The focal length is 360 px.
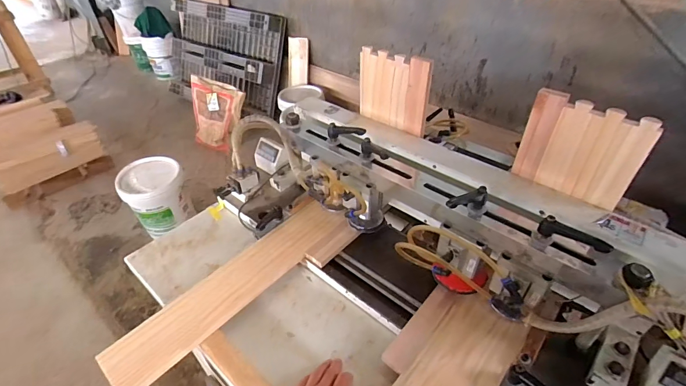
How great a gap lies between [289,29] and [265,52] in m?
0.227

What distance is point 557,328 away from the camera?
54.1cm

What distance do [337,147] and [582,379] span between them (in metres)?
0.575

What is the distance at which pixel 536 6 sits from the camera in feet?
4.780

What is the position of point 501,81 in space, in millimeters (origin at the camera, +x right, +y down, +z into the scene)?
(801, -566, 1819)

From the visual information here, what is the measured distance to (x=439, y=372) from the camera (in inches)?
22.25

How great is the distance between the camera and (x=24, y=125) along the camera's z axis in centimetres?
220.0

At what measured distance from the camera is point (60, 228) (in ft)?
6.429

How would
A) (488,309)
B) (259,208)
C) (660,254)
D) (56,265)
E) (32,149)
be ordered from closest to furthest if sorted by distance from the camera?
(660,254), (488,309), (259,208), (56,265), (32,149)

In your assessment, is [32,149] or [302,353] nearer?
[302,353]

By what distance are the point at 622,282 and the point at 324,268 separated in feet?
1.583

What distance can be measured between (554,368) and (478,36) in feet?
4.922

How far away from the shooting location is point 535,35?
1.529m

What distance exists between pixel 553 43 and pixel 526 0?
205mm

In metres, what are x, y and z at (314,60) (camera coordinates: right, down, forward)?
(-0.192, -0.903, 2.445)

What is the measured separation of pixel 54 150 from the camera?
2.068m

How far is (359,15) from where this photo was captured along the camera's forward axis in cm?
206.2

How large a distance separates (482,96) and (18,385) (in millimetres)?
2303

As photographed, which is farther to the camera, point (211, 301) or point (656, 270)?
point (211, 301)

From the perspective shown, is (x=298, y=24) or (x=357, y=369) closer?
(x=357, y=369)

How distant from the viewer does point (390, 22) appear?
192.9 cm

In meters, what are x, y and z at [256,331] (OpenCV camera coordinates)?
(-0.157, 0.252, 0.656)

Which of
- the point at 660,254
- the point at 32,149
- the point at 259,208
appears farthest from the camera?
the point at 32,149
